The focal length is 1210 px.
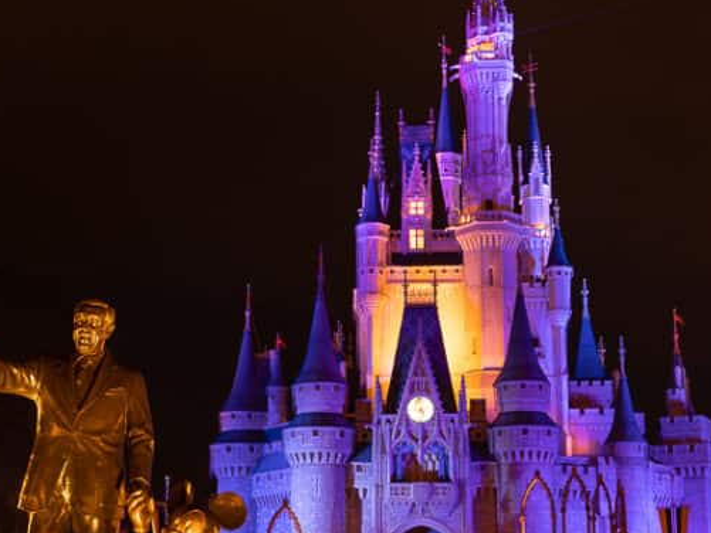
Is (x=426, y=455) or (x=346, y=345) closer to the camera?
(x=426, y=455)

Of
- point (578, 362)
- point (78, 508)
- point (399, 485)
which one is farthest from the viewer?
point (578, 362)

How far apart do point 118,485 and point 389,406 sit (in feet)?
149

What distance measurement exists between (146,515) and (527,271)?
2118 inches

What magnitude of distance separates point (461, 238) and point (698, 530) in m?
18.6

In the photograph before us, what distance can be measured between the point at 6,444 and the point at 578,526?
24.2 m

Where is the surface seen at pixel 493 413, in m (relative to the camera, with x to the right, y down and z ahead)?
(6.44, 6.88, 56.22)

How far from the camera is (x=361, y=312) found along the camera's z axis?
59.5 m

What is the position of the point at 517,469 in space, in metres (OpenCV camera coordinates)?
(6.83, 8.60, 50.63)

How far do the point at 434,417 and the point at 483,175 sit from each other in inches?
609

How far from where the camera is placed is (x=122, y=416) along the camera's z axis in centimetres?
826

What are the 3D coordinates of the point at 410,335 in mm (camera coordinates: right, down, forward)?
(2578, 3207, 56083)

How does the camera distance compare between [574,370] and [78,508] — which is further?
[574,370]

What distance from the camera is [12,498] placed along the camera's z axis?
162ft

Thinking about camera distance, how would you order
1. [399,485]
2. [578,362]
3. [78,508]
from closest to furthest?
[78,508], [399,485], [578,362]

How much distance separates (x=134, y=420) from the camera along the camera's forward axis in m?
8.37

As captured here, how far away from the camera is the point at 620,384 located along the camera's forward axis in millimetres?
56417

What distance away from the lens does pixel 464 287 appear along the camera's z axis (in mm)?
60065

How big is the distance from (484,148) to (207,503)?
181ft

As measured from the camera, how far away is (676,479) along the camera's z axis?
59.2 metres

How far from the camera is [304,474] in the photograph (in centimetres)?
5138

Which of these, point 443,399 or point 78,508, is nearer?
point 78,508

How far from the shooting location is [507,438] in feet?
167
